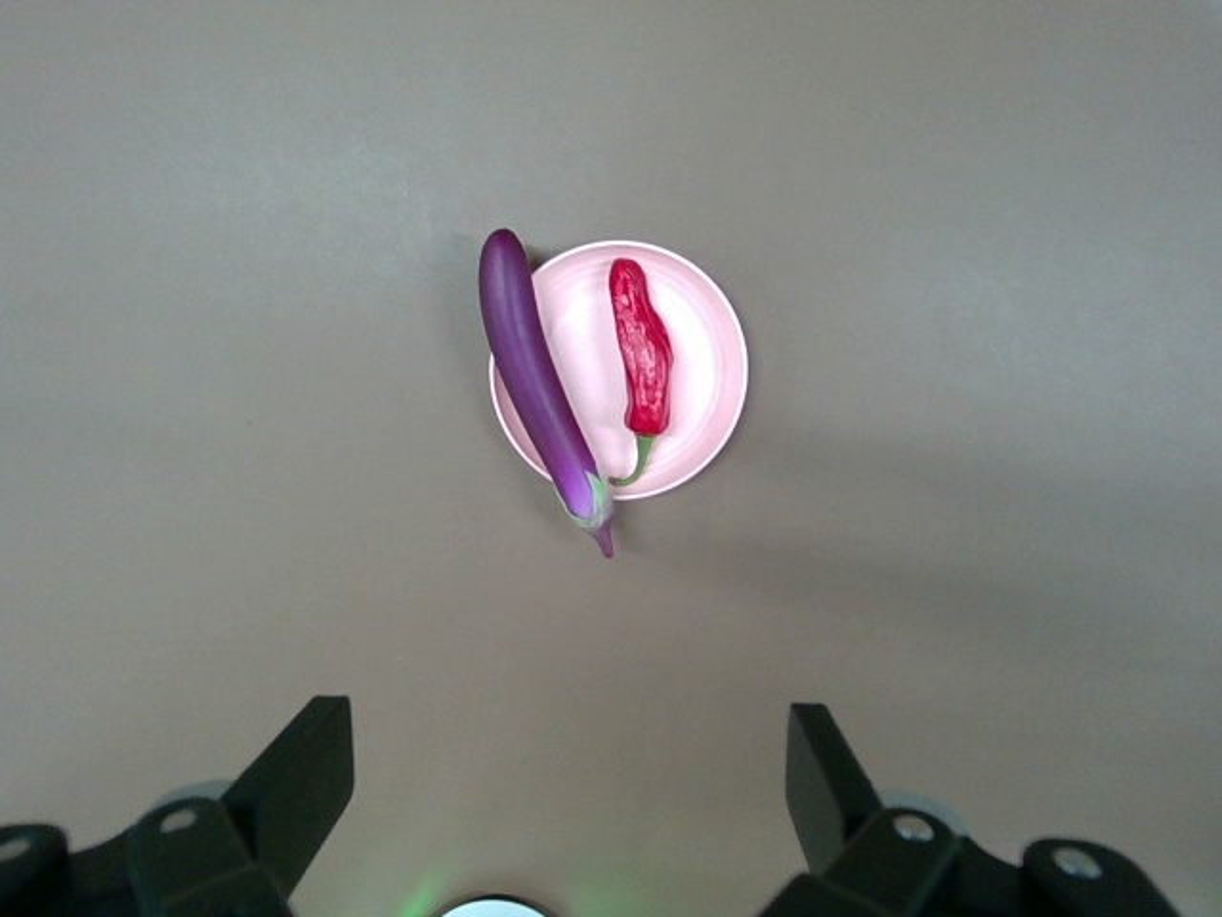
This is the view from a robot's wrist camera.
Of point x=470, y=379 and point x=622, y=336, point x=470, y=379 is lower.
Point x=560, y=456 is 57 millimetres above the table.
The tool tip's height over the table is 450 millimetres.
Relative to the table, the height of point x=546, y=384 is 57 millimetres.
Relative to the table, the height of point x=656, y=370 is 34 millimetres.
